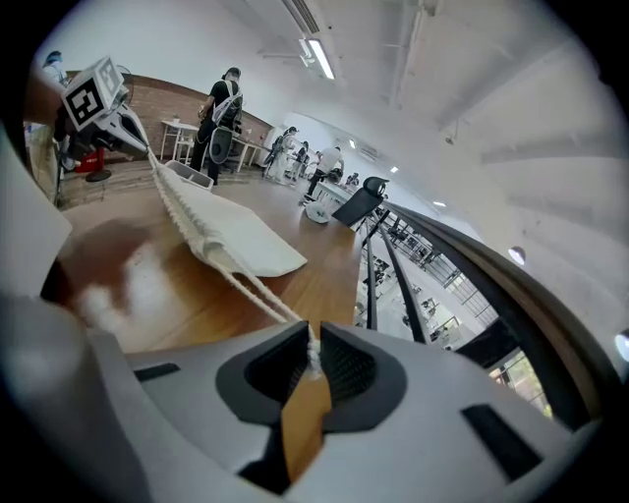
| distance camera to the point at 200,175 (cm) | 31.9 |
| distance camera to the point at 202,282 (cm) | 19.2 |
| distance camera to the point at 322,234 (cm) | 57.2 |
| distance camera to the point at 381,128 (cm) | 286.9 |
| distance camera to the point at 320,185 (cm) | 190.5 |
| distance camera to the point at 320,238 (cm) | 53.2 |
